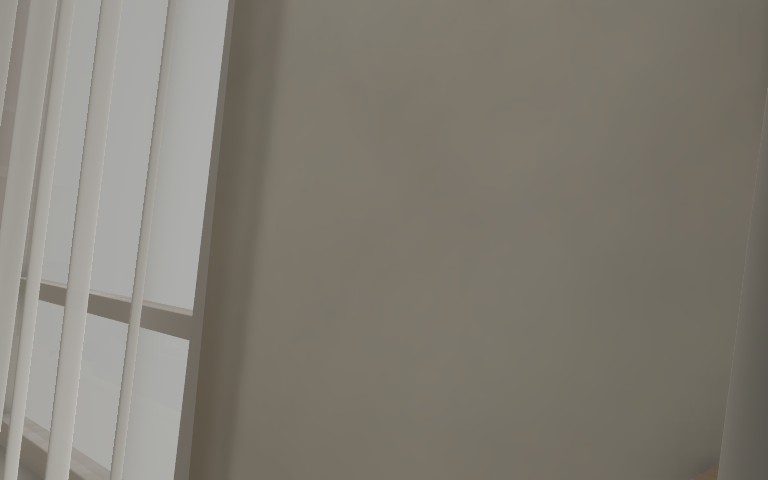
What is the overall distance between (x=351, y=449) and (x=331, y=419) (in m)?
0.024

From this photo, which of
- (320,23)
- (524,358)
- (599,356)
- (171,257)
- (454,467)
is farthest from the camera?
(171,257)

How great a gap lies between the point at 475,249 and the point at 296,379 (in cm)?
16.3

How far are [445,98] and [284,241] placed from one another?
0.520 ft

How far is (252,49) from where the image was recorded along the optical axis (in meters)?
0.500

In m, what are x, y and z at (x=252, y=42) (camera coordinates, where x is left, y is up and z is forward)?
(0.105, 0.157, 0.501)

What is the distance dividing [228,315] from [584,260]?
0.946 feet

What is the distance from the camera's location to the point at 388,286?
374 mm

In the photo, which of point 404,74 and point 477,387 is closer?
point 477,387

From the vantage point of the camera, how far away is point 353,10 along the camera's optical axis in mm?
422

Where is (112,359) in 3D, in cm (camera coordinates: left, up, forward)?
(110.5, -48.6, 256.3)

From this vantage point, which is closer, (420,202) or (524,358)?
(524,358)

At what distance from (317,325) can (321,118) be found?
0.141m

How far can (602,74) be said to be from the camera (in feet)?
0.974

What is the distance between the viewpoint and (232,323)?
477mm

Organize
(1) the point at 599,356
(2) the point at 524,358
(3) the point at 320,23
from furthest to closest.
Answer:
(3) the point at 320,23
(2) the point at 524,358
(1) the point at 599,356

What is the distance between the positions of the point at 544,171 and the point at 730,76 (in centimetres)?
8.9

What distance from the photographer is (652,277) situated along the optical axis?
271 millimetres

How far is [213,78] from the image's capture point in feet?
7.441

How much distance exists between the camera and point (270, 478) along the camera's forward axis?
42.8 centimetres

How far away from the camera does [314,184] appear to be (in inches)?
16.93

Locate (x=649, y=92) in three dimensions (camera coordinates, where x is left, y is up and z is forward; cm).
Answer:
(-11.8, 6.6, 28.1)
